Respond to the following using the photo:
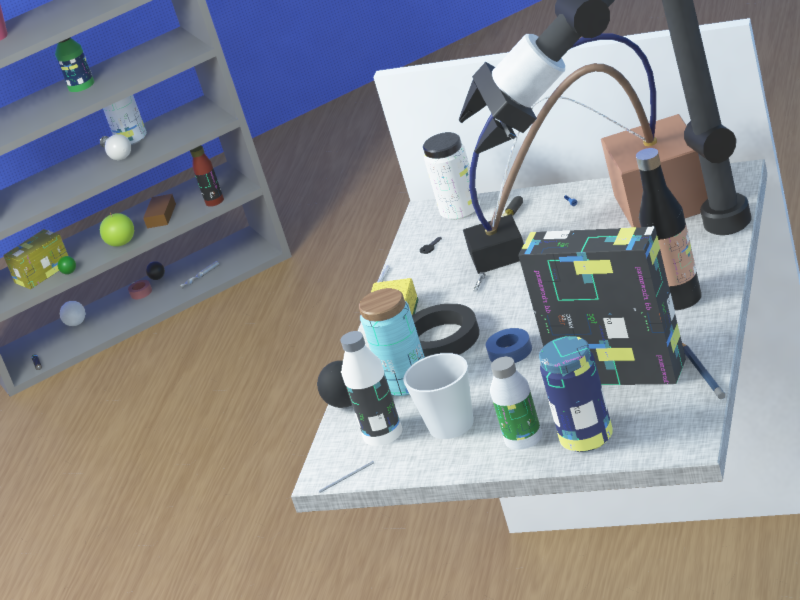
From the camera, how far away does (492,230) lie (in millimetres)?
3146

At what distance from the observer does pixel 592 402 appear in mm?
2668

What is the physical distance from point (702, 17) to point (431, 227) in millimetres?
2217

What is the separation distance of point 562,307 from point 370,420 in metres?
0.29

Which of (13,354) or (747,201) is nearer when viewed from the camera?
(747,201)

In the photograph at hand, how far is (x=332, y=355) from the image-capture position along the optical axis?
4.43 m

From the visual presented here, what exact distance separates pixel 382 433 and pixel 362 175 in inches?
90.60

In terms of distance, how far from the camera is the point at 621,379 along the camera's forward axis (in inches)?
110.37

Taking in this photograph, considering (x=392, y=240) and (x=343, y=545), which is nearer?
(x=343, y=545)

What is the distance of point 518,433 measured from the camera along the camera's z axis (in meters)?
2.73

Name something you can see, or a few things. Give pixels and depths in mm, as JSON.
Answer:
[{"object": "bottle", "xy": [369, 392], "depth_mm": 2793}]

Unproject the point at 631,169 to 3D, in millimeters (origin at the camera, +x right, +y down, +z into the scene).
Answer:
(332, -187, 3071)

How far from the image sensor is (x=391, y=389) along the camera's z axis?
2.92 m

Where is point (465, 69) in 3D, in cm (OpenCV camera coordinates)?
(10.0, -35.2, 327.3)

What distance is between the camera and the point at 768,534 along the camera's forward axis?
3.59 m

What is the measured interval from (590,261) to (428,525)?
1247 millimetres

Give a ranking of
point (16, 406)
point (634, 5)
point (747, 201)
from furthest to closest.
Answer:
point (634, 5), point (16, 406), point (747, 201)

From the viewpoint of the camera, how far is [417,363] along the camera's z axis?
2.82 m
